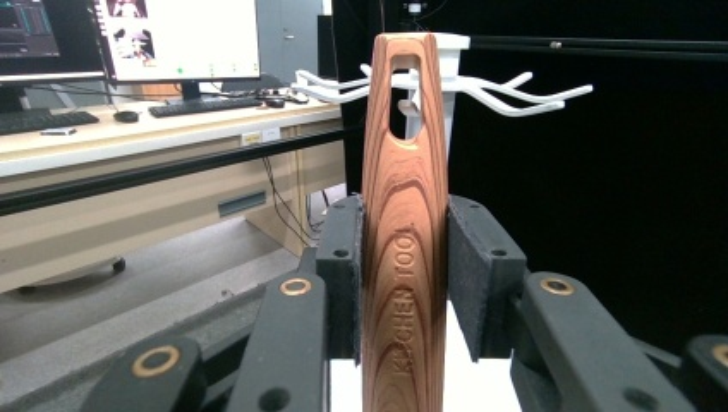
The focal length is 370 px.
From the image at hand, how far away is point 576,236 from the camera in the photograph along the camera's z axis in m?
1.117

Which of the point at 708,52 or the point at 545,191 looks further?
the point at 545,191

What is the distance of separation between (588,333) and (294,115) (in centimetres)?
161.3

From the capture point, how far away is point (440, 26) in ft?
4.228

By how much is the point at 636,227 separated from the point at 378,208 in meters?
1.155

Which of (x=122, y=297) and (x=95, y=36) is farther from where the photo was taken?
(x=122, y=297)

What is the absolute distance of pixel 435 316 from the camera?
0.103 m

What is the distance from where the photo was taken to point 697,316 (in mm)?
947

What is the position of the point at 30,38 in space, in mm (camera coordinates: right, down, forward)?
(-1157, -581, 1284)

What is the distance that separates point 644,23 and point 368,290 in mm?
1135

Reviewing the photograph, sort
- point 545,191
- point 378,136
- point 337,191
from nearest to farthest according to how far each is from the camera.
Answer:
point 378,136 → point 545,191 → point 337,191

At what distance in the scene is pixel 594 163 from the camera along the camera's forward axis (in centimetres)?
103.1

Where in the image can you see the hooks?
(517, 95)

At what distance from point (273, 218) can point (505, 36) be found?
1.373 m

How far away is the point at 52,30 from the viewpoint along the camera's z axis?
4.309 feet

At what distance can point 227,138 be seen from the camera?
1.428 m

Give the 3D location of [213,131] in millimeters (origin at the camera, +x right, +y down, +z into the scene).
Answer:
(-559, -279, 1382)

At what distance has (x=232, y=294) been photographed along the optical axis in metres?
1.646
